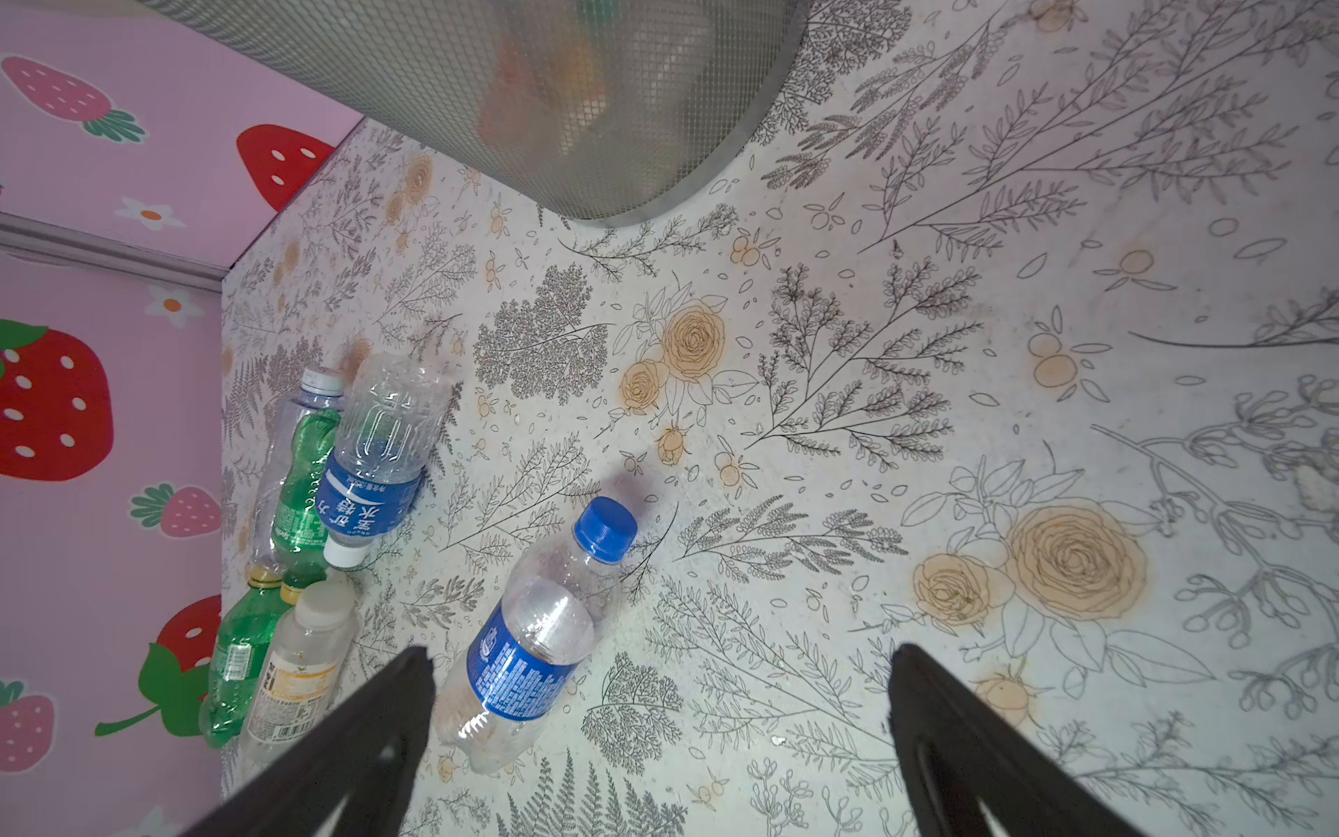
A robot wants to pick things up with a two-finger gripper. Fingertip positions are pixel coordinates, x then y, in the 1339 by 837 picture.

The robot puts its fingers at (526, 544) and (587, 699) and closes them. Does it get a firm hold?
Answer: Yes

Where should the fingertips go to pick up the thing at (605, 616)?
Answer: [[501, 587], [590, 708]]

